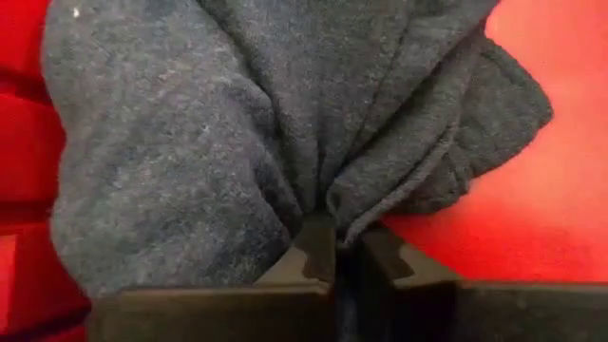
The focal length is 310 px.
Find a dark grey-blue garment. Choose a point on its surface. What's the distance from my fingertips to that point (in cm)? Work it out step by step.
Where the fingertips would meet: at (333, 224), depth ≈ 10.9 cm
Dark grey-blue garment: at (258, 112), depth ≈ 9.9 cm
Ahead = object depth - fingertip depth = 9.9 - 10.9 = -1.0 cm
Right of the fingertips ≈ -2.5 cm
Down from the fingertips ≈ -3.8 cm
Distance = √(ahead² + right² + down²) = √((-1.0)² + (-2.5)² + (-3.8)²) = 4.7 cm
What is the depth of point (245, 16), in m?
0.104
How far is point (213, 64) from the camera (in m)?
0.099
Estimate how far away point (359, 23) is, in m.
0.104
